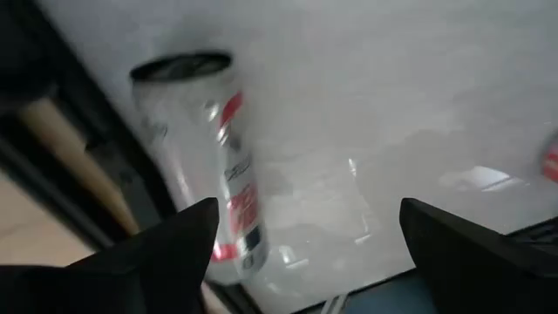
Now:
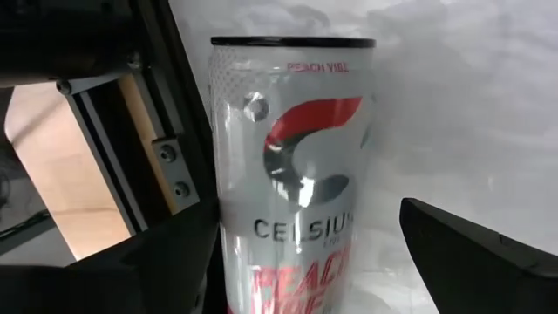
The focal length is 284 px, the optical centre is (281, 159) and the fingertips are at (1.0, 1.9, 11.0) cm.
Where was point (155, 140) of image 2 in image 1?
[89, 148]
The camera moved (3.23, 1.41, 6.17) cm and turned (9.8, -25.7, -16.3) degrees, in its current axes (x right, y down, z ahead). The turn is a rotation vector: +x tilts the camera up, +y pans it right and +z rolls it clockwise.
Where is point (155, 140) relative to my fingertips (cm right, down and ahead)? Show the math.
In image 1: (89, 148)
Lens distortion: small
With the camera's turn undone = (89, 148) rotated by (-9.8, 25.7, 16.3) degrees = (241, 166)
Shift in x = 241 - 155 = 86 px
Pixels from centre = 241 - 281 = -40 px
Depth = (focal length * move right - pixels from centre * move ahead) / shift = (284 * 3.23 - (-40) * 6.17) / 86 = (917.32 - (-246.8)) / 86 = 1164.12 / 86 = 13.5 cm
Right of the camera = (x - centre x) * depth / focal length = (155 - 281) * 13.5 / 284 = -6.0 cm
Down from the camera = (y - centre y) * depth / focal length = (140 - 159) * 13.5 / 284 = -0.9 cm
From the fingertips = (right, down, depth) - fingertips = (-6.0, -0.9, 13.5) - (1.0, 1.9, 11.0) = (-7.0, -2.8, 2.5) cm
Between the fingers? no
